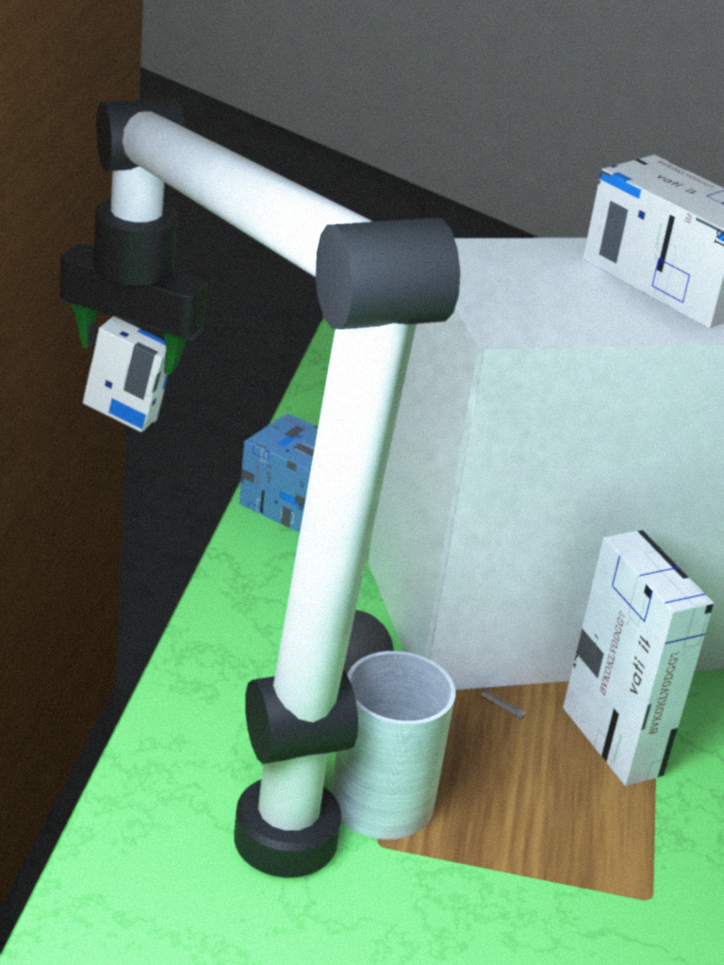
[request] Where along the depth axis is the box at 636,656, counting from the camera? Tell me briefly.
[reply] Maybe 1.27 m.
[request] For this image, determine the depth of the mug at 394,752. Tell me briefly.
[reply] Depth: 1.19 m.
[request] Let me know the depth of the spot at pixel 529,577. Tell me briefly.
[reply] I'd say 1.34 m.
